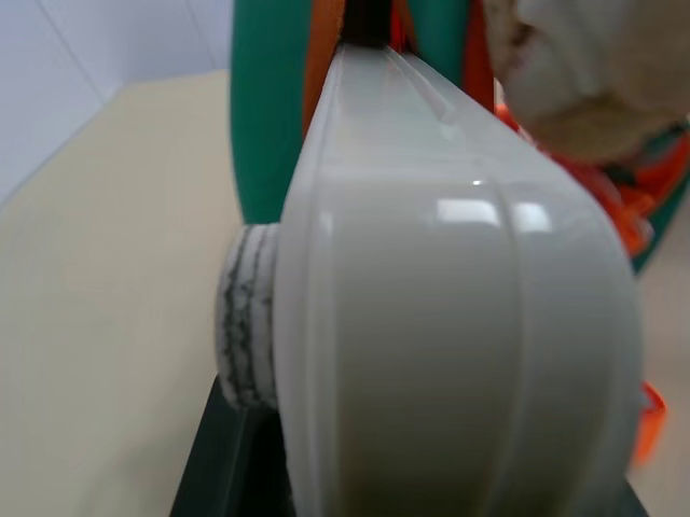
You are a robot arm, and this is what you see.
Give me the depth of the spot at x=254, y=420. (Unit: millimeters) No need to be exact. 74 mm
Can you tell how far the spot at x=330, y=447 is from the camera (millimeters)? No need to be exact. 65 mm
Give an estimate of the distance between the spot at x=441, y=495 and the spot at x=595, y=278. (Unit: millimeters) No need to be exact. 42 mm
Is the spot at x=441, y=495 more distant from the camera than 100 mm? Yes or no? No
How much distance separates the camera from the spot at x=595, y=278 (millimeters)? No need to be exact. 63 mm
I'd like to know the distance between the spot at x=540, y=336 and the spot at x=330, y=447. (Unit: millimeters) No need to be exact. 35 mm
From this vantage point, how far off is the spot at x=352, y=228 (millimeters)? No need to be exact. 66 mm
